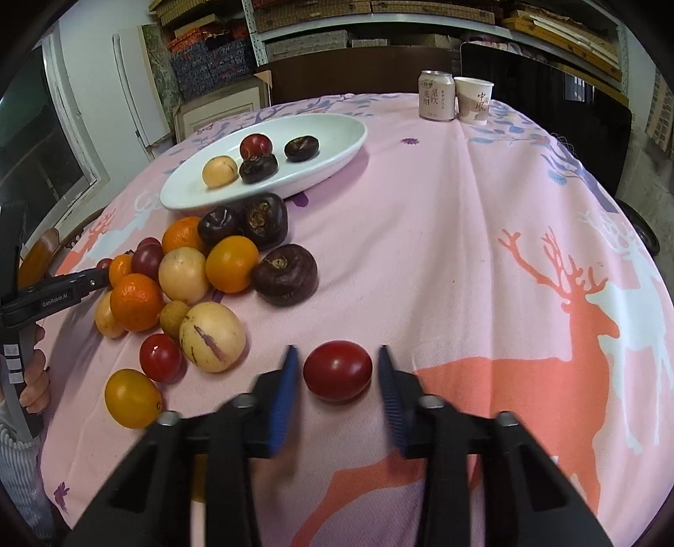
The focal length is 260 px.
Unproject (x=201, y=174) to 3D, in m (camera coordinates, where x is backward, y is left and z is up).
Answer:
(-0.301, 0.193, 0.158)

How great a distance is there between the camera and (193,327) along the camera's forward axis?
12.1 centimetres

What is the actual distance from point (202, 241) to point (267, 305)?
71 millimetres

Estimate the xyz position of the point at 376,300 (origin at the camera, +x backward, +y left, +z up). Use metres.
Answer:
(-0.153, -0.022, -0.007)

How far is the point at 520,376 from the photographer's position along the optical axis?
0.107 metres

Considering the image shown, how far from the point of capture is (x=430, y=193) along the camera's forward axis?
214 millimetres

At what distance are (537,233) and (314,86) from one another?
118.3 cm

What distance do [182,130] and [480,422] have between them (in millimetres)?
1690

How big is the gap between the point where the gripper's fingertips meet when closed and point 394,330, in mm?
33

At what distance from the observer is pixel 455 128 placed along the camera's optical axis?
327 millimetres

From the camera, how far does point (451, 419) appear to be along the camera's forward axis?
6.8 cm

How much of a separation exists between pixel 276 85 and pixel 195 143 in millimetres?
765

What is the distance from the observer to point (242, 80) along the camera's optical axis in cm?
90.3

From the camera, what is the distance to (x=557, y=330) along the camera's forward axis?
11.6cm

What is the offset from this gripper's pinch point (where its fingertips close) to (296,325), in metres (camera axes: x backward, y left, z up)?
(-0.021, 0.026, 0.014)

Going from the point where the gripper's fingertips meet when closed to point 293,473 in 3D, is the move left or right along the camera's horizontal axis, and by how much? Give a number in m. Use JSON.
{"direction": "left", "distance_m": 0.022}

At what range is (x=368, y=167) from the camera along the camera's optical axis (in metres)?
0.257

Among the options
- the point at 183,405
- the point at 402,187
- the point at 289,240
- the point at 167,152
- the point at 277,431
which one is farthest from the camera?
the point at 167,152

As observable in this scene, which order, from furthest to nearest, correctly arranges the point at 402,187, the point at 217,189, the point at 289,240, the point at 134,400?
the point at 217,189 → the point at 402,187 → the point at 289,240 → the point at 134,400

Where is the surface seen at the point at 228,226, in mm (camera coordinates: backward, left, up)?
(-167, 78, 43)

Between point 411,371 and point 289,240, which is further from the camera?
point 289,240

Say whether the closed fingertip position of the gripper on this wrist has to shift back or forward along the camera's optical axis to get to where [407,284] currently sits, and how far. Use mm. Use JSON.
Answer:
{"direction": "forward", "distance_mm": 27}

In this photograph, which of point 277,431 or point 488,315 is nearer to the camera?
point 277,431

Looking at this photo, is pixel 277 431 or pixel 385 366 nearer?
pixel 277 431

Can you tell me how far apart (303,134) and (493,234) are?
29.8 cm

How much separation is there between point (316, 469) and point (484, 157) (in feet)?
1.125

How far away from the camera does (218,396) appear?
0.127 meters
